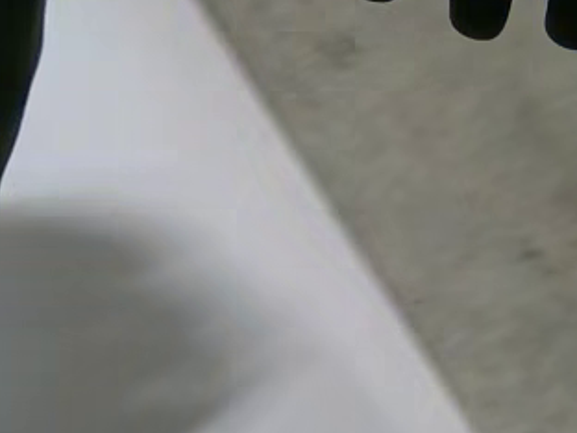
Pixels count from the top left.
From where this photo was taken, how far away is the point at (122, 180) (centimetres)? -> 29.1
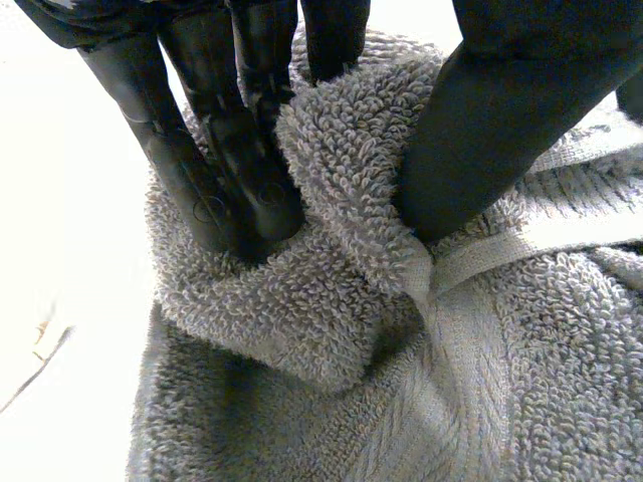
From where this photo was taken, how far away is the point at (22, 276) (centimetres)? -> 28.5
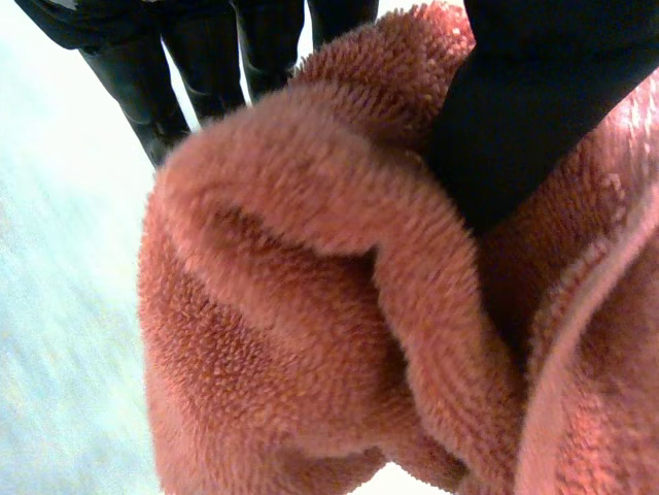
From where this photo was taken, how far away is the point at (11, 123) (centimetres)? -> 49.4
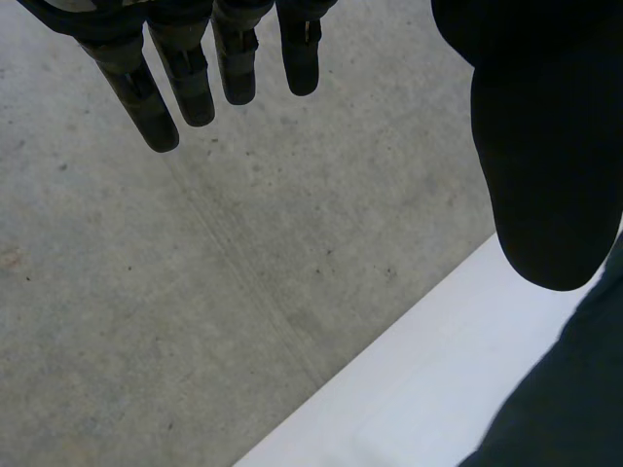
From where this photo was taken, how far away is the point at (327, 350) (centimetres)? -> 62.4
